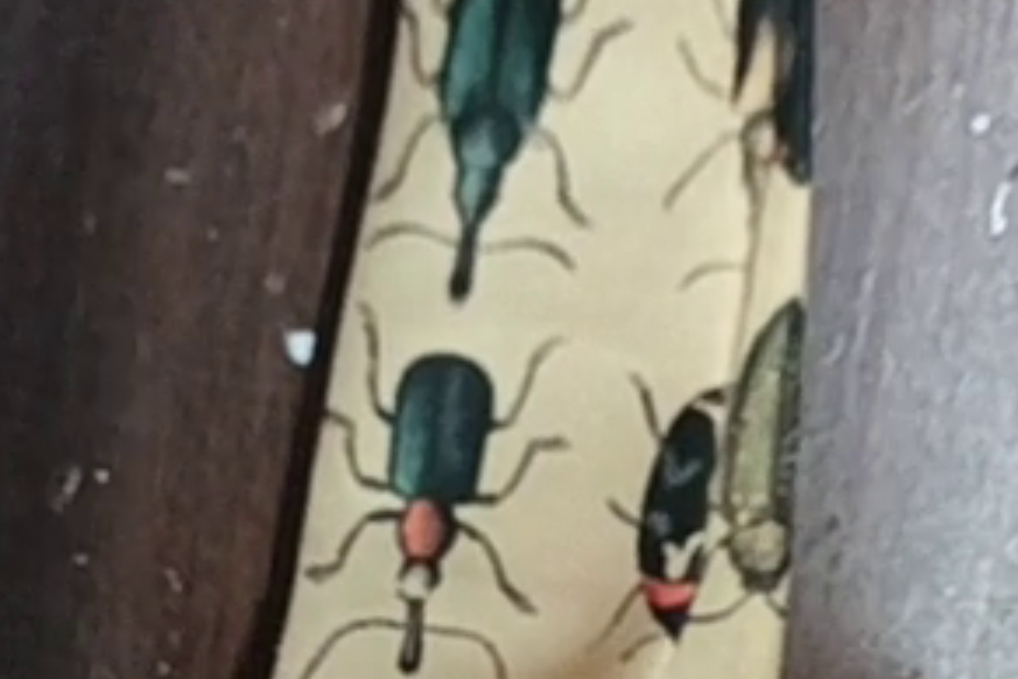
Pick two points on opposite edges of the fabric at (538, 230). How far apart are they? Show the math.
True size ≈ 3.9 cm
Endpoints: (370, 209), (803, 265)
Apparent size = √((803 - 370)² + (265 - 209)²) = 437 px
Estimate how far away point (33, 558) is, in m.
0.109
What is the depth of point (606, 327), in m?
0.101
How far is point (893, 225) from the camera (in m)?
0.110
